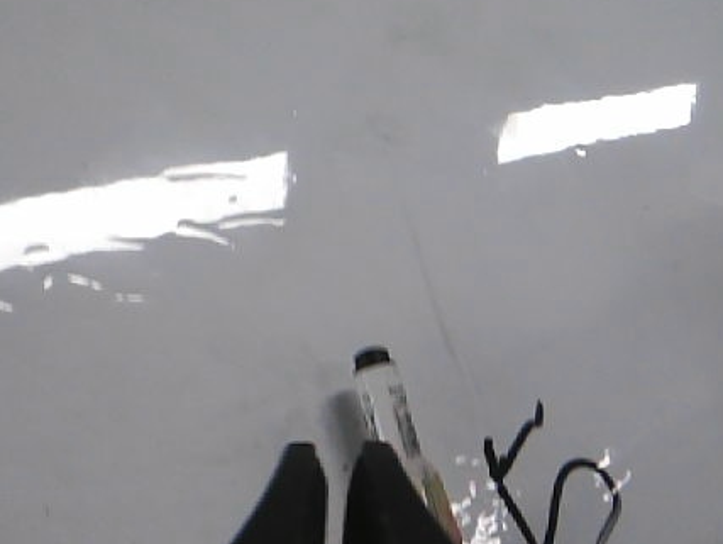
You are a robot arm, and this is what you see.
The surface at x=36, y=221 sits 11.3 in from the camera.
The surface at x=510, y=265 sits 15.2 in from the camera.
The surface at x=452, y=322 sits 14.0 in from the camera.
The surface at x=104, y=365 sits 11.0 in from the camera.
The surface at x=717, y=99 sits 20.7 in from the camera.
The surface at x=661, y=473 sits 14.8 in from the camera.
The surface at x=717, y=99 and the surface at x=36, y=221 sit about 16.5 in from each other.
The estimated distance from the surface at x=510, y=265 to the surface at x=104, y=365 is 7.5 in.
